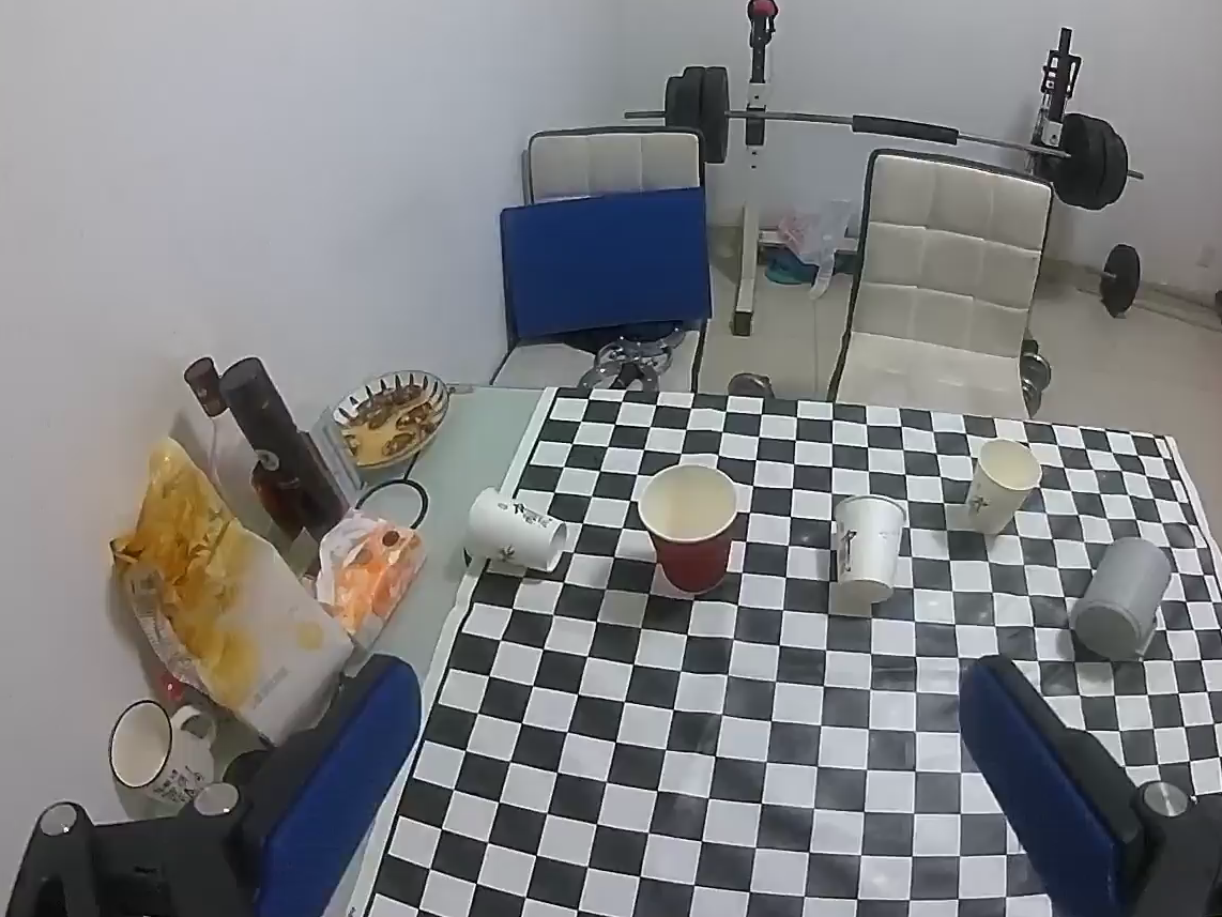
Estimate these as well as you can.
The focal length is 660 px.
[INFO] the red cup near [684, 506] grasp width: 7.7 centimeters
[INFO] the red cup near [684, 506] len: 12.5 centimeters
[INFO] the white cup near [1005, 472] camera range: 62.8 centimeters
